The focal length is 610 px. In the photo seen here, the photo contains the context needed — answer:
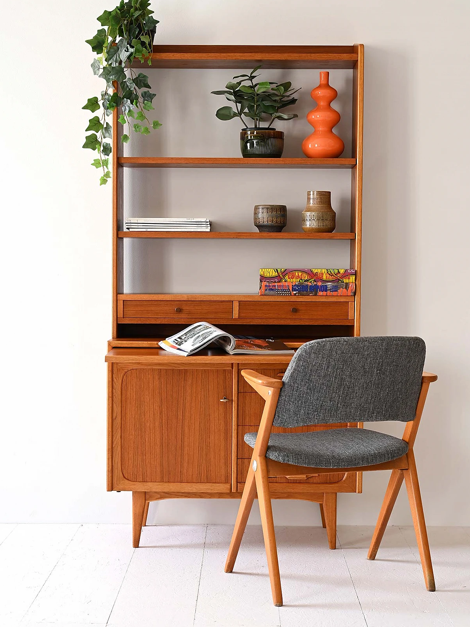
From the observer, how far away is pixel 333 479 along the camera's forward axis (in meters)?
2.32

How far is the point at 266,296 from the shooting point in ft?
8.01

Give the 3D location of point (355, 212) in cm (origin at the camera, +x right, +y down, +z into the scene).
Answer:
(49, -41, 245)

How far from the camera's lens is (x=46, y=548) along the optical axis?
2.40m

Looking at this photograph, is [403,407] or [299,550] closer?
[403,407]

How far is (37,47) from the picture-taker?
8.47ft

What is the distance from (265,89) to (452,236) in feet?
3.34

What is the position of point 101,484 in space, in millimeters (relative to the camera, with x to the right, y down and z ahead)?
(-586, 754, 2684)

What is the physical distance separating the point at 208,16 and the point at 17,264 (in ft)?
4.41

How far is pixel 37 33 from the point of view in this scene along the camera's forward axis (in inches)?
101

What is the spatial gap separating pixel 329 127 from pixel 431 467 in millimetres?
1531

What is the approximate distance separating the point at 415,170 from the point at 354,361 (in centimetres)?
120

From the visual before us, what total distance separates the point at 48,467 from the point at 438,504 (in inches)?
68.1

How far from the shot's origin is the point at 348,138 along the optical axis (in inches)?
104

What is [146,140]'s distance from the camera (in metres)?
2.63

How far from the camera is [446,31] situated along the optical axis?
101 inches

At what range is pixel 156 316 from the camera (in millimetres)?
2469

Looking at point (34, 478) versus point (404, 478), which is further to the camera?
point (34, 478)

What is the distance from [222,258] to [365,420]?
3.57ft

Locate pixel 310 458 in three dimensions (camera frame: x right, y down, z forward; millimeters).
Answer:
(232, 444, 1867)
